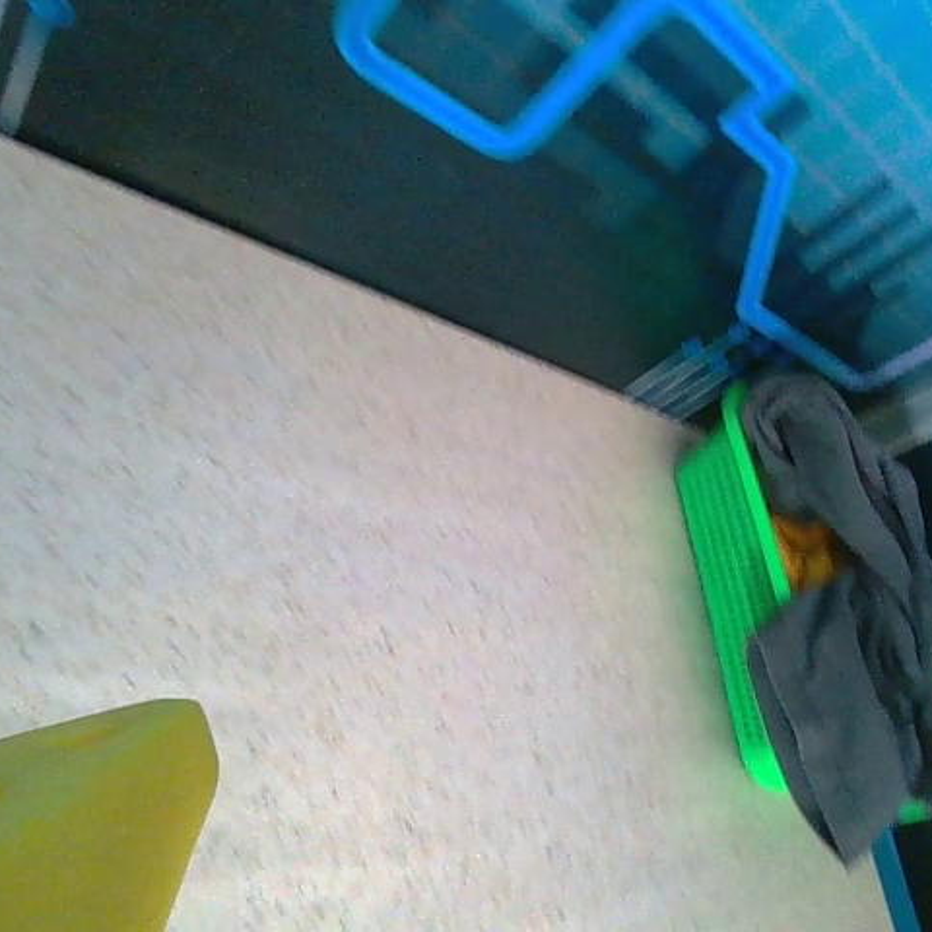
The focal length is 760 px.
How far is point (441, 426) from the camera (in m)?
0.54
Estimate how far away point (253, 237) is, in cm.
49.6
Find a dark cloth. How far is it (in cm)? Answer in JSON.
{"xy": [847, 665], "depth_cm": 54.8}
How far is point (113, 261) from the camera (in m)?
0.42
